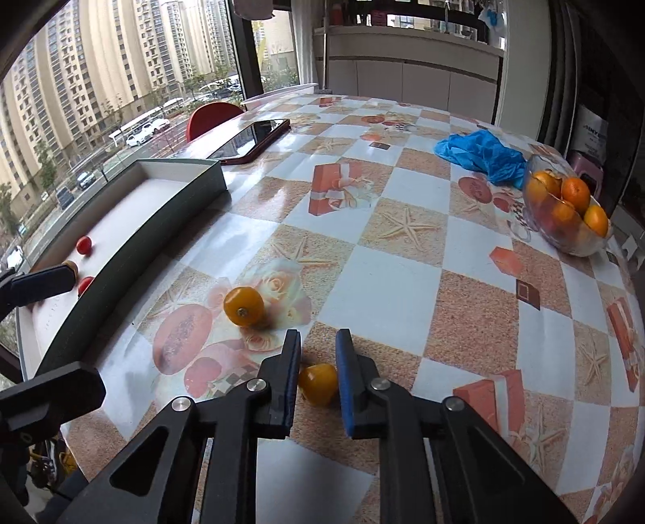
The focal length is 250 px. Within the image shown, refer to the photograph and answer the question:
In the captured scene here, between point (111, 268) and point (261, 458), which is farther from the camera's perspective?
point (111, 268)

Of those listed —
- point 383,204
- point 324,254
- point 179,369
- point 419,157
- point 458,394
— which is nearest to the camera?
point 458,394

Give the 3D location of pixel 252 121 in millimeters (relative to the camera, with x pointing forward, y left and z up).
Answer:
(413, 127, 306)

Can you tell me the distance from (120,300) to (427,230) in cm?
26.2

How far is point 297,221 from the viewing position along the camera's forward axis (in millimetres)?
198

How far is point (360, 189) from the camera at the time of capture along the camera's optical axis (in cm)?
22.0

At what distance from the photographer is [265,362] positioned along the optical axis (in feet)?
0.336

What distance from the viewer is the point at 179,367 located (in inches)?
5.02

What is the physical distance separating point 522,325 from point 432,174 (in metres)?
0.183

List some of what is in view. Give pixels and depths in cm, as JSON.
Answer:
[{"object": "crumpled blue glove", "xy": [480, 155], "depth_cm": 22.4}, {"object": "small yellow tomato", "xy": [319, 383], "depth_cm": 10.7}]

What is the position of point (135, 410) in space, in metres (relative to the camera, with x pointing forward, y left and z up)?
(0.107, 0.114, -0.085)

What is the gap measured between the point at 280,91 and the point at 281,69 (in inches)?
17.87

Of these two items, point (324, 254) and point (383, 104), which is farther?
point (383, 104)

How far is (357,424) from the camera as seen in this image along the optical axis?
0.065m

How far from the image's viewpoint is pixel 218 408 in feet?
0.225

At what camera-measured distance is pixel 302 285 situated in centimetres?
15.8

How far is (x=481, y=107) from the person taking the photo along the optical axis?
0.946m

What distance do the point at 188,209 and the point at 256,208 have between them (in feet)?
0.217
